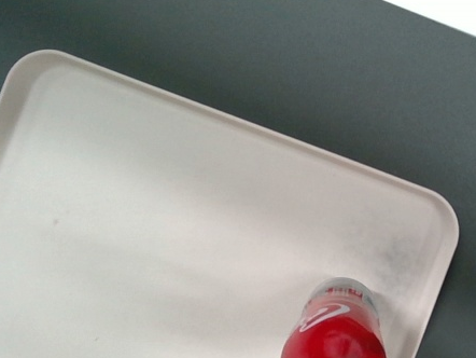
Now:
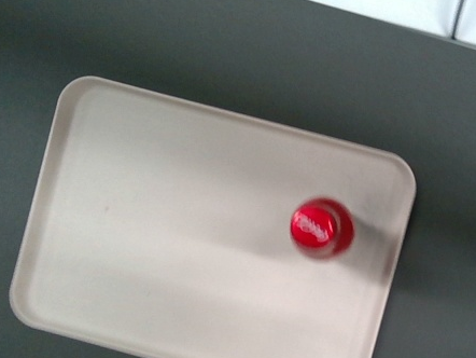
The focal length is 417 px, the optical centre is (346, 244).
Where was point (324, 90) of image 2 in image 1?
[352, 99]
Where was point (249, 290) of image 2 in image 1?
[228, 346]
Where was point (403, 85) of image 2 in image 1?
[453, 104]
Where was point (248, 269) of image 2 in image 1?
[229, 318]
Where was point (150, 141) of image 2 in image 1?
[122, 141]
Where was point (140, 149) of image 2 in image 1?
[108, 149]
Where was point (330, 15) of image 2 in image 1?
[369, 7]
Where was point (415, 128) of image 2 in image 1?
[463, 160]
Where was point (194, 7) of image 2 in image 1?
out of view
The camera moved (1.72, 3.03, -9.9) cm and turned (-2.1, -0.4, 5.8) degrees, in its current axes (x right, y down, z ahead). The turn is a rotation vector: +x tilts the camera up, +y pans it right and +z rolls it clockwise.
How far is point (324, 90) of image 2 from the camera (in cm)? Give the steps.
Match in image 1: (352, 99)
Lens distortion: small
With the camera's turn undone = (352, 99) rotated by (2.1, 0.4, -5.8) degrees = (339, 82)
Disparity in x = 339 - 324 = 15 px
Pixels from centre = 339 - 346 = -7 px
Depth = (focal length · move right - pixels from centre · move ahead) / disparity = (417 · 1.72 - (-7) · (-9.9)) / 15 = (717.24 - 69.3) / 15 = 647.94 / 15 = 43.2 cm
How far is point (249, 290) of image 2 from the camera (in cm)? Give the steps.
Match in image 1: (228, 346)
Lens distortion: small
With the camera's turn undone = (228, 346) rotated by (2.1, 0.4, -5.8) degrees = (242, 341)
Disparity in y = 341 - 290 = 51 px
Pixels from centre = 341 - 244 = 97 px
Depth = (focal length · move down - pixels from centre · move ahead) / disparity = (417 · 3.03 - 97 · (-9.9)) / 51 = (1263.51 - (-960.3)) / 51 = 2223.81 / 51 = 43.6 cm
